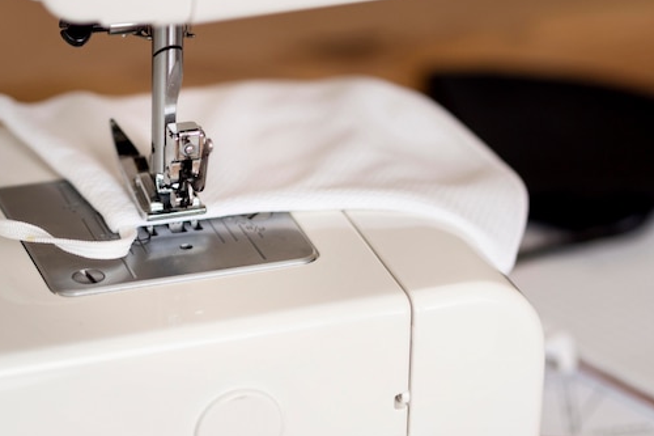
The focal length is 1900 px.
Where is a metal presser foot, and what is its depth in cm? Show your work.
Pixel: (169, 143)
Opposite edges: (164, 221), (166, 28)
Size in pixels = √((166 − 164)² + (221 − 28)²) = 193 px
Actual size ≈ 5.4 cm
Distance = focal length × actual size / size in pixels = 1900 × 5.4 / 193 = 53.2 cm
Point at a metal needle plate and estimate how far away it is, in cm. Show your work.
Pixel: (151, 244)
Opposite edges: (4, 212), (315, 254)
Size in pixels = √((315 − 4)² + (254 − 212)²) = 314 px
Actual size ≈ 8.8 cm
Distance = focal length × actual size / size in pixels = 1900 × 8.8 / 314 = 53.2 cm
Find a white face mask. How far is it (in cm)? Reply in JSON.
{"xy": [274, 157], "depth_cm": 57.7}
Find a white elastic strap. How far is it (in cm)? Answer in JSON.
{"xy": [17, 225], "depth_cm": 52.4}
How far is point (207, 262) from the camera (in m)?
0.523
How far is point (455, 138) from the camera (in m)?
0.611
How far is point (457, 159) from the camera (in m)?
0.599
